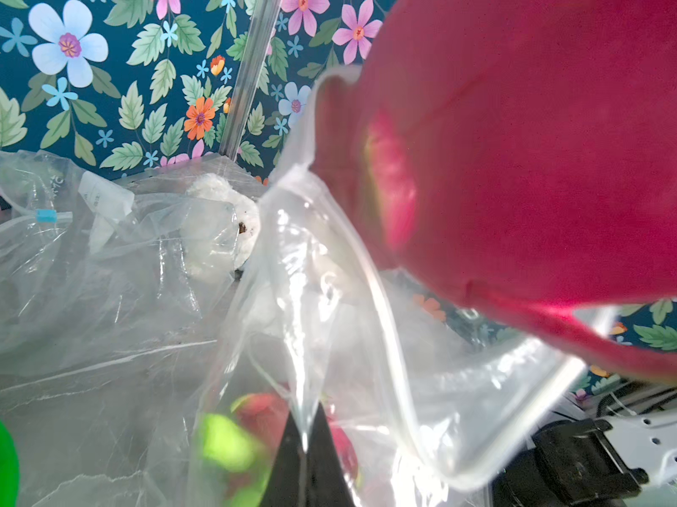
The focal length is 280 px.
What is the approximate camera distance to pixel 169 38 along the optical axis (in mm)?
416

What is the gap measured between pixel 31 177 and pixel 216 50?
38.8 centimetres

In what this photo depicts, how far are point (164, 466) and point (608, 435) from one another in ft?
1.641

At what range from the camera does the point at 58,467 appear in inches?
8.35

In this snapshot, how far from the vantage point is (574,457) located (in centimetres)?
35.8

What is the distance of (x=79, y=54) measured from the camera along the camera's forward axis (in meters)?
0.324

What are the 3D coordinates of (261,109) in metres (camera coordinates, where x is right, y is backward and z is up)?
(-0.183, -0.650, 0.316)

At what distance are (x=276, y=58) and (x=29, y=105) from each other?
433mm

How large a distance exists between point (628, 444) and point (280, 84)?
764 mm

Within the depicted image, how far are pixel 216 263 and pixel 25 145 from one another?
1.051ft

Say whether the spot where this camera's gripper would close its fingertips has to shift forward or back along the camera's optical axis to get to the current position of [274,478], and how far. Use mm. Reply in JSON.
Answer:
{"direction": "back", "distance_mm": 32}

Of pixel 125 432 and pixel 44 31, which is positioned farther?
pixel 44 31

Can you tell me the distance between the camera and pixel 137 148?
47.1 cm

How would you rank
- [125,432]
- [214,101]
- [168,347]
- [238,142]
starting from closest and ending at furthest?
[125,432] < [168,347] < [214,101] < [238,142]

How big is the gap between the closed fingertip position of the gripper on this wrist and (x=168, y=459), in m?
0.260

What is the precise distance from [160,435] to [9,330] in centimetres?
17.9

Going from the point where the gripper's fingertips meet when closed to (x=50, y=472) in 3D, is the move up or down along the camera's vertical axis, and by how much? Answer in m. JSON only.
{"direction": "down", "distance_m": 0.118}

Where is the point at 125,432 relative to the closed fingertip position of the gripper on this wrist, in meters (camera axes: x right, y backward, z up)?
(-0.194, -0.156, -0.109)

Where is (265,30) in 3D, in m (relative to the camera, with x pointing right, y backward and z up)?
(-0.151, -0.562, 0.423)

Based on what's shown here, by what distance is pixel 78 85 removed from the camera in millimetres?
339

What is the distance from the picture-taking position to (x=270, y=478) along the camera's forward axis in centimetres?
6.2

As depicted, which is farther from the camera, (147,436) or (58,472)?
(147,436)

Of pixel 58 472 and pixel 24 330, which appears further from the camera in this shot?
pixel 24 330

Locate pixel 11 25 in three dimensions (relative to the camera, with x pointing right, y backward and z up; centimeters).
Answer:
(-33.6, -25.9, 22.0)

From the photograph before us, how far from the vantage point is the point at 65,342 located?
10.49 inches

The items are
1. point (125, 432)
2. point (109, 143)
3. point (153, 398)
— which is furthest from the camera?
point (109, 143)

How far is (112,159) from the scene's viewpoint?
1.436 feet
